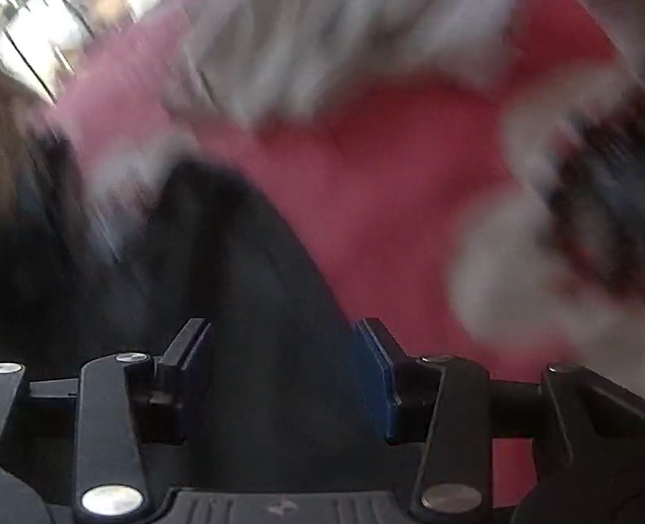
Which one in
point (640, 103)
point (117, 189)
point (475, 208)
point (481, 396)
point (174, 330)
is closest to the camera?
point (481, 396)

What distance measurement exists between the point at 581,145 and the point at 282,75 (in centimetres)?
26.5

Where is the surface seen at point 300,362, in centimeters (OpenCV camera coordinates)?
(-1.2, 5.7, 32.5)

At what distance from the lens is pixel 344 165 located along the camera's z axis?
0.40 metres

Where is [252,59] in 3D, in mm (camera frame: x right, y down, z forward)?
(-64, -188, 516)

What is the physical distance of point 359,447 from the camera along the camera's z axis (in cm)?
27.9

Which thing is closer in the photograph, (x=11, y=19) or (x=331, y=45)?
(x=331, y=45)

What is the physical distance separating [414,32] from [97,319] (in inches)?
13.02

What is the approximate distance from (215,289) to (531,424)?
32.5 centimetres

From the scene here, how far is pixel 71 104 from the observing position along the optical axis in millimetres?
838

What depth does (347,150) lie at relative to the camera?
0.40 metres

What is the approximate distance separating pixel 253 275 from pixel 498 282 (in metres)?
0.16

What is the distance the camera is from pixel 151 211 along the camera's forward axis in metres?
0.47

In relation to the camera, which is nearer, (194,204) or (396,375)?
(396,375)

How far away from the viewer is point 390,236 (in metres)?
0.34

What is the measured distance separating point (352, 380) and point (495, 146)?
0.16 m

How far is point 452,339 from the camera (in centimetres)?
28.8

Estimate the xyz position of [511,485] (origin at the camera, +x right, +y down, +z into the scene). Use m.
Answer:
(0.077, 0.092, 0.217)

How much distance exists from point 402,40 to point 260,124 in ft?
0.48

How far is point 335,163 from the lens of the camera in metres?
0.40

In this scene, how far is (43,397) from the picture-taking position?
8.3cm

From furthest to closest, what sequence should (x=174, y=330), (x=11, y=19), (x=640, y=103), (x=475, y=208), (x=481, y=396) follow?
(x=11, y=19) → (x=174, y=330) → (x=475, y=208) → (x=640, y=103) → (x=481, y=396)

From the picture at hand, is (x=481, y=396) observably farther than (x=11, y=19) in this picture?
No
